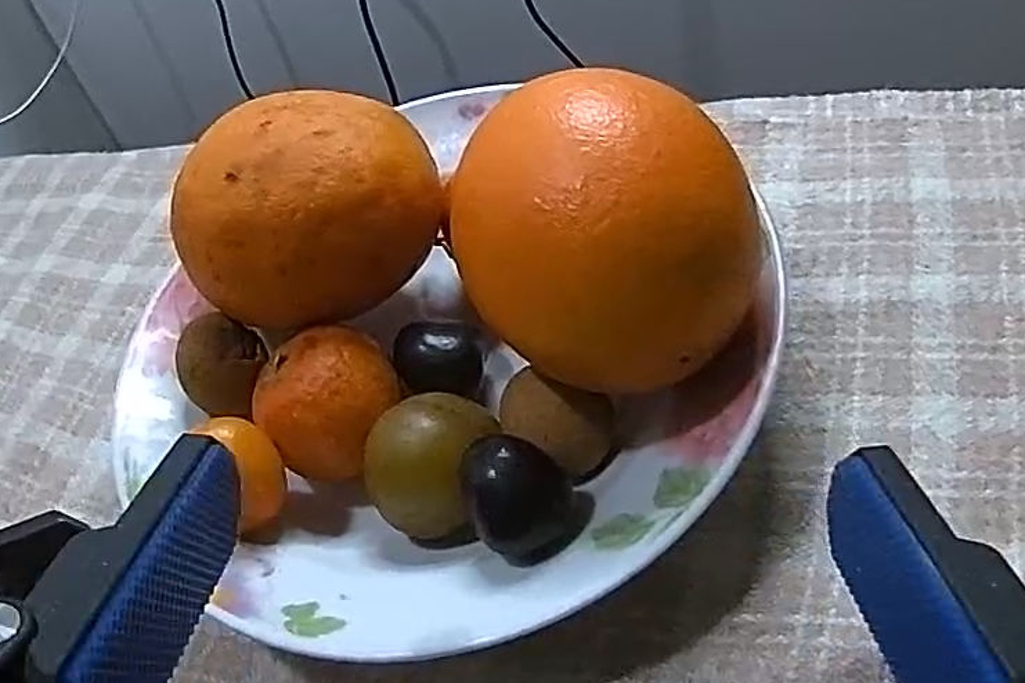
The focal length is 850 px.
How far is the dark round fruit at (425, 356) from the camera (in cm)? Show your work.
True size ~ 2.3 cm
Edge pixels: (391, 353), (483, 362)
Size in pixels = sqrt((483 - 391)**2 + (362 - 353)**2) = 92 px
Depth = focal length * true size / size in pixels = 850 * 2.3 / 92 = 21.2 cm
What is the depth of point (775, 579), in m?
0.164
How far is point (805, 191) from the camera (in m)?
0.245
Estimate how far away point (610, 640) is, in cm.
16.3
